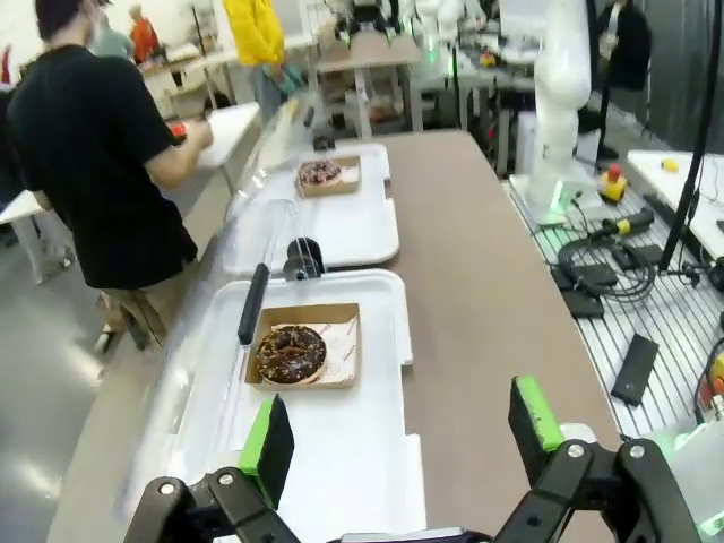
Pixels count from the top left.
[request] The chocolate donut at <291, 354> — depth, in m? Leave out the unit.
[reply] 0.527
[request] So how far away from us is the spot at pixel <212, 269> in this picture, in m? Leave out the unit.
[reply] 0.685
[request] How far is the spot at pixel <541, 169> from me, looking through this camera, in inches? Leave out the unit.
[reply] 43.5
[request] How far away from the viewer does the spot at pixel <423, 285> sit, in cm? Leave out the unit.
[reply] 65.9
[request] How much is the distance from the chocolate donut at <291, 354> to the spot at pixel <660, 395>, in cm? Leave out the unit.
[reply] 67.7
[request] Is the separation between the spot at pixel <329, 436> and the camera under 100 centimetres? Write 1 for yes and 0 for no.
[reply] 1
